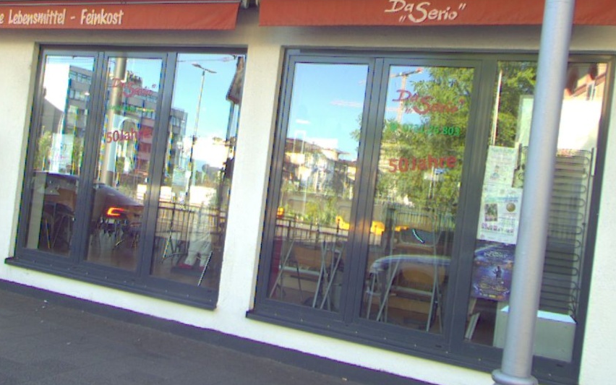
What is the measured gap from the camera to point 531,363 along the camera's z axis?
5.60m

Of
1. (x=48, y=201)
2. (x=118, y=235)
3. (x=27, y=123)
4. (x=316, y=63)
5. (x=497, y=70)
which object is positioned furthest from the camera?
(x=118, y=235)

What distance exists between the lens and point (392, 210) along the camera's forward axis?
21.8 feet

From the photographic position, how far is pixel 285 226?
6.91 meters

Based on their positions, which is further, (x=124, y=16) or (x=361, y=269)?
(x=124, y=16)

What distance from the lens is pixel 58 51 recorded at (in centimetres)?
750

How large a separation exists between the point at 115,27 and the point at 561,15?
17.6ft

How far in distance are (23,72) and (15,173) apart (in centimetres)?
110

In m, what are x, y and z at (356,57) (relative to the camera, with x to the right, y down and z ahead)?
(0.40, -1.12, 6.24)

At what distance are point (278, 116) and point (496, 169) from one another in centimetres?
190

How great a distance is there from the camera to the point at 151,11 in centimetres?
657

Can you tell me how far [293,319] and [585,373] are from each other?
2288mm

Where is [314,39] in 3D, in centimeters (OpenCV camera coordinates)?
(4, -131, 638)

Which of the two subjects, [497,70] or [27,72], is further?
[27,72]

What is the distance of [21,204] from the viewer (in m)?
7.59

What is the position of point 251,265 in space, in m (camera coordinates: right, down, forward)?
(-0.52, 0.64, 6.46)

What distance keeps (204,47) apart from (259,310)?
2.45 meters

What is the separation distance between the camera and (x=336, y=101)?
1660 cm

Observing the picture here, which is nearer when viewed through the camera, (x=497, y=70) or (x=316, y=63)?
(x=497, y=70)

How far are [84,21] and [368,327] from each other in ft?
12.8

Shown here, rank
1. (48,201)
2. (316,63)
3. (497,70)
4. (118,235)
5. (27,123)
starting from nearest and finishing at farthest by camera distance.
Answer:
1. (497,70)
2. (316,63)
3. (27,123)
4. (48,201)
5. (118,235)

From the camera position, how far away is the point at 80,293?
23.4 feet

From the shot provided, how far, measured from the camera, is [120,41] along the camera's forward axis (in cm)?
712
